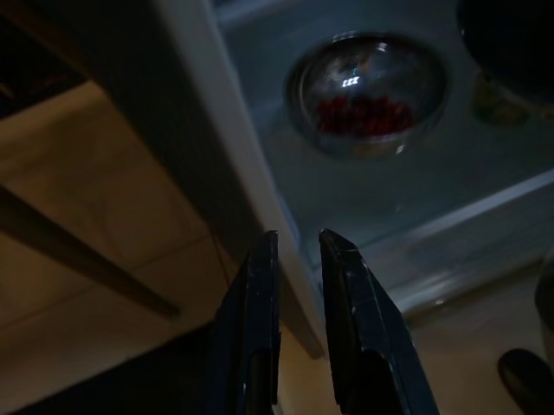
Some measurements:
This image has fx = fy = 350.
Find the depth of point column 195, row 69.
A: 2.6 cm
B: 5.3 cm
C: 1.3 cm
D: 10.8 cm
D: 10.8 cm
Which has the larger depth value, point column 185, row 39 or point column 3, row 317?
A: point column 3, row 317
B: point column 185, row 39
A: point column 3, row 317
What's the z-distance of point column 378, row 43 from the camera?
A: 24.4 cm
B: 37.3 cm
B: 37.3 cm
What is the depth value of point column 260, row 281?
A: 8.1 cm
B: 4.1 cm
A: 8.1 cm
Please tell me the depth of point column 429, row 67 as seen from the camera.
A: 158.9 cm
B: 36.0 cm
C: 75.6 cm
B: 36.0 cm
